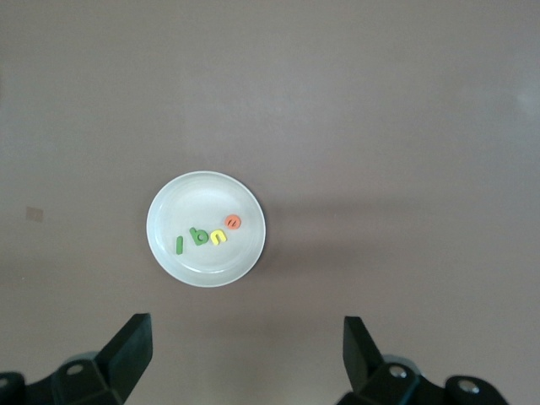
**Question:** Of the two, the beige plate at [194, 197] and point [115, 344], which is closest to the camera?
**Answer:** point [115, 344]

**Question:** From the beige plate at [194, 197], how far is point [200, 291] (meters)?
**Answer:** 0.17

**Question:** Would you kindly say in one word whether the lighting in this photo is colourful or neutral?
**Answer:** Neutral

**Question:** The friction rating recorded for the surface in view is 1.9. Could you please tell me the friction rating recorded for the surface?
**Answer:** 1.9

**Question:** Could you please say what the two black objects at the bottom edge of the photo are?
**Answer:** Gripper fingers

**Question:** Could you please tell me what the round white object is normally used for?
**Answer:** Serving or holding food

